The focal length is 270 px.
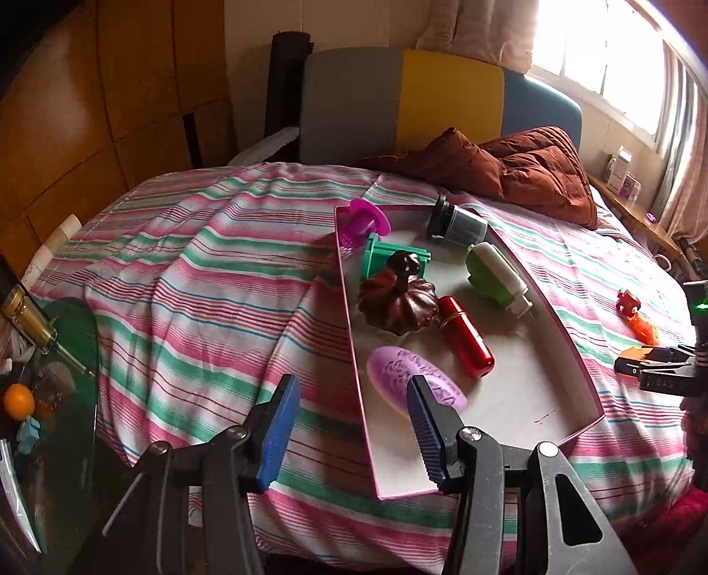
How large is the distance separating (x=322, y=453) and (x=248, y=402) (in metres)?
0.065

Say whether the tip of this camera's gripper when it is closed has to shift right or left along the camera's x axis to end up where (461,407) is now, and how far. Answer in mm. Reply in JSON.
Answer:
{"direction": "right", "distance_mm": 72}

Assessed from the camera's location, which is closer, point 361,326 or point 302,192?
point 361,326

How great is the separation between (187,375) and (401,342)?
181 millimetres

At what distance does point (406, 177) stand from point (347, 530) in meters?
0.508

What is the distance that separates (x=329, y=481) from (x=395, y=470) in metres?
0.042

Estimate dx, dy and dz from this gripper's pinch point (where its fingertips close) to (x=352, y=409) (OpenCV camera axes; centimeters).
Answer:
(0.1, 3.5, 5.0)

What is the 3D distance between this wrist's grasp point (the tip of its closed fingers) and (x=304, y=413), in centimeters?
6.8

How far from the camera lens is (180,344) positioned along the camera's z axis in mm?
214

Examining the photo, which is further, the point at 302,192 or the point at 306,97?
the point at 306,97

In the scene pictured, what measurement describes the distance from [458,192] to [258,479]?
0.487m

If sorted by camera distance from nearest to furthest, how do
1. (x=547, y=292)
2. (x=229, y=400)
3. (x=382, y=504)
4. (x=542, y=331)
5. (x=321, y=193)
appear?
(x=382, y=504)
(x=229, y=400)
(x=542, y=331)
(x=547, y=292)
(x=321, y=193)

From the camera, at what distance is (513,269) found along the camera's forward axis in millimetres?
210

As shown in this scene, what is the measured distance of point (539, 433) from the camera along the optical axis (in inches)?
6.16

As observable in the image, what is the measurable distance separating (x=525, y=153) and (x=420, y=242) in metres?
0.489

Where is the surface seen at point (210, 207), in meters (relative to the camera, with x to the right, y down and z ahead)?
(-0.239, -0.173, 0.394)

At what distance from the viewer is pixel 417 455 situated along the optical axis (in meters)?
0.156

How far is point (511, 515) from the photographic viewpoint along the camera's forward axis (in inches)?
4.80

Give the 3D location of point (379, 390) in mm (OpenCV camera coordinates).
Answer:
(18, 53, 171)

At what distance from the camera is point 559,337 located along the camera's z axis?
192mm

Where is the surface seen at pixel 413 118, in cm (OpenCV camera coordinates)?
(22.1, -67.8, 77.6)

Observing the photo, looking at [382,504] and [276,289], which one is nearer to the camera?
[382,504]

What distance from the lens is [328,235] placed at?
0.321m

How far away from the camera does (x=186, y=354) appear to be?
20.9 centimetres

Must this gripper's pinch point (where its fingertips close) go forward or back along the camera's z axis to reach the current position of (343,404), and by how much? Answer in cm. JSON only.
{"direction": "forward", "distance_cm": 5.2}

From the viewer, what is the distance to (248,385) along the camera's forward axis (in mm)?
190

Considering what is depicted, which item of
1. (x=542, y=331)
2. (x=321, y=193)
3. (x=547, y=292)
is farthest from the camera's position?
(x=321, y=193)
